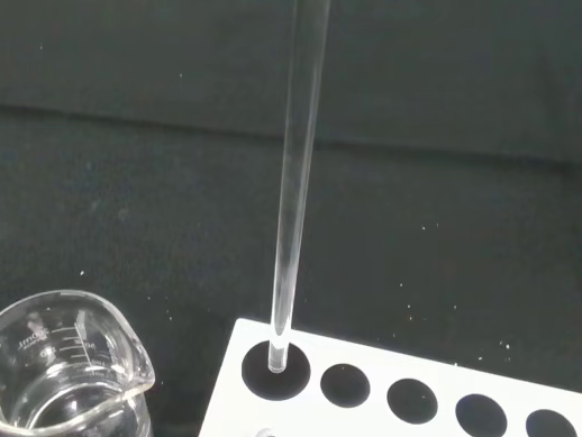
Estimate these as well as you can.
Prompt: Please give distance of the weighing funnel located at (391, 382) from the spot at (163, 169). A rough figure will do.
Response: no weighing funnel in this image

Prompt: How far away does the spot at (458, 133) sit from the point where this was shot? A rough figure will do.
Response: 54 centimeters

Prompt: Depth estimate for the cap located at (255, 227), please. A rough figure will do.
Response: not in this picture

